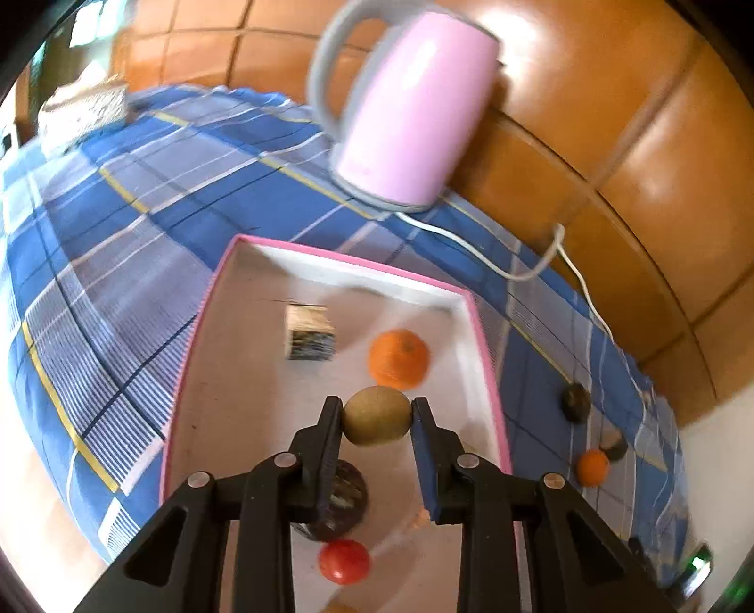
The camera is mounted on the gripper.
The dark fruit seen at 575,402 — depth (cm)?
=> 24.7 cm
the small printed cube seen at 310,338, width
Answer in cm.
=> 2.6 cm
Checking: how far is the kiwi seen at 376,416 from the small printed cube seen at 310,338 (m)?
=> 0.068 m
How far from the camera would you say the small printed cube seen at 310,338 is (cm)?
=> 15.4 cm
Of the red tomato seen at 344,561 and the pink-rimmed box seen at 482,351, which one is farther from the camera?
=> The pink-rimmed box
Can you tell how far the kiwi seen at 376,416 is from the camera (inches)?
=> 4.0 in
